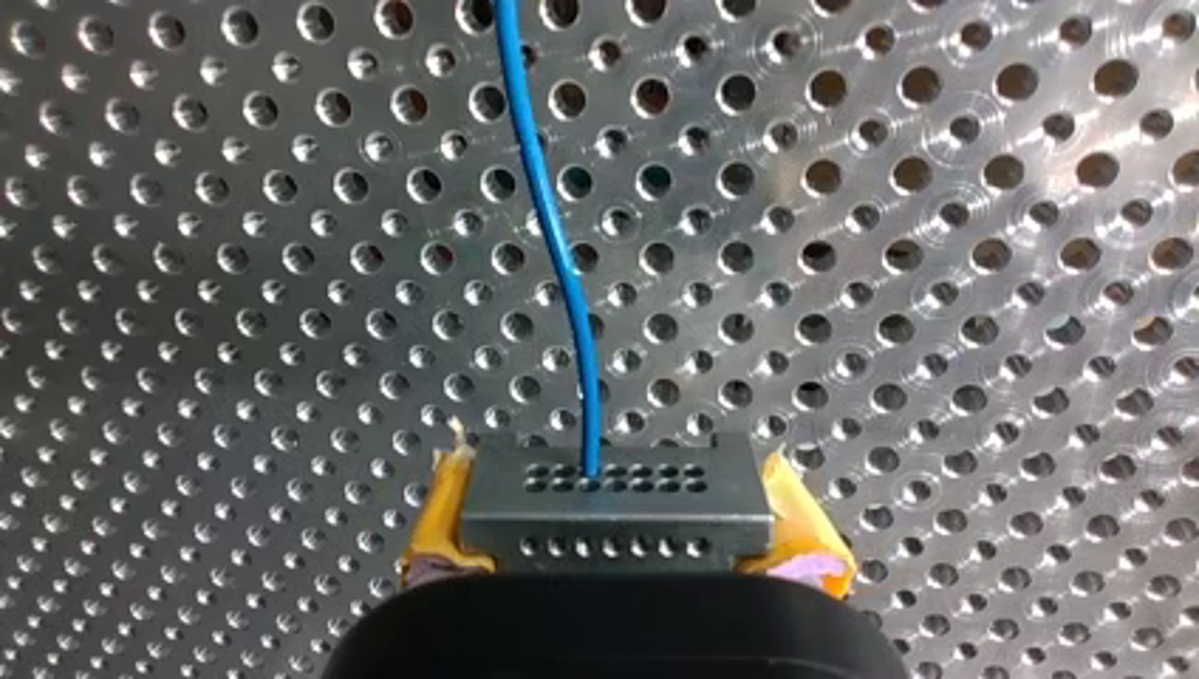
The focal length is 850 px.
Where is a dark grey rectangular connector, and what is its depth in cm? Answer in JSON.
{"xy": [671, 513], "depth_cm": 11.8}
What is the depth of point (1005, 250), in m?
0.21
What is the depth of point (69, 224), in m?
0.25
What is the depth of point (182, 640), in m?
0.33
